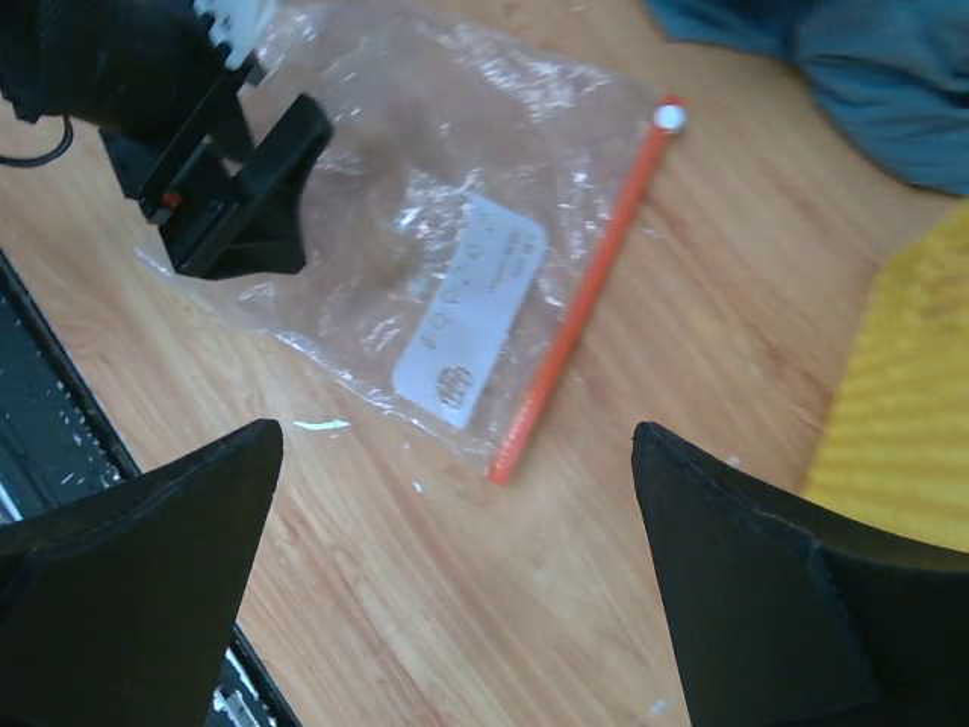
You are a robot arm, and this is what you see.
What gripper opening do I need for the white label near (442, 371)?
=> about 5.2 cm
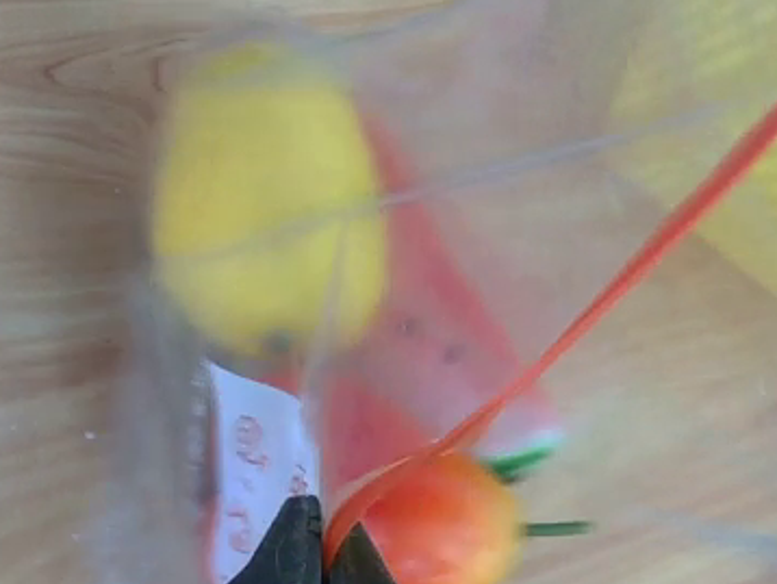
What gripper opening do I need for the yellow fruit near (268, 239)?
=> about 9.7 cm
